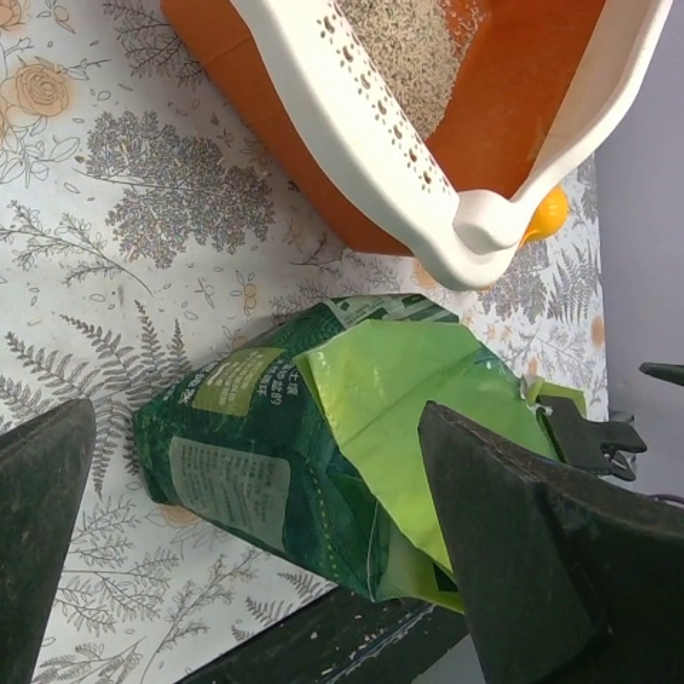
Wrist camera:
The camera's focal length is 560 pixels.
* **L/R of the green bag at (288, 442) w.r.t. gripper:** Right.
